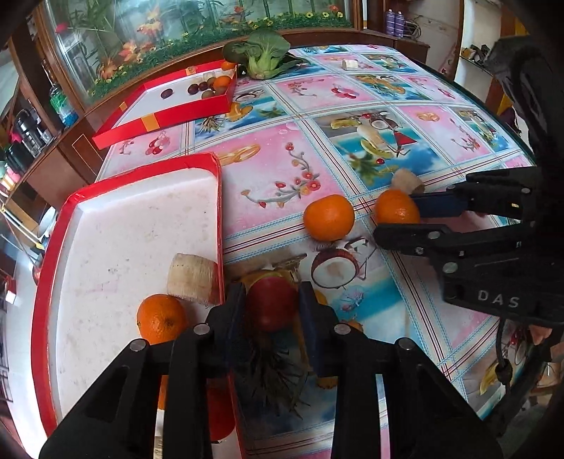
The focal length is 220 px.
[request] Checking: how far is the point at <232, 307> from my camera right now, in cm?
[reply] 8.9 centimetres.
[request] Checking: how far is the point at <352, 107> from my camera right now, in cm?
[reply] 24.6 centimetres.
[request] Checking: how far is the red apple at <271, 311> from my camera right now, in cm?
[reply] 9.8 centimetres.
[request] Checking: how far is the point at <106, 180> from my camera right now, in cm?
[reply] 18.0 centimetres.
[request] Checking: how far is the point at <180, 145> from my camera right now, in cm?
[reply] 24.9 centimetres.
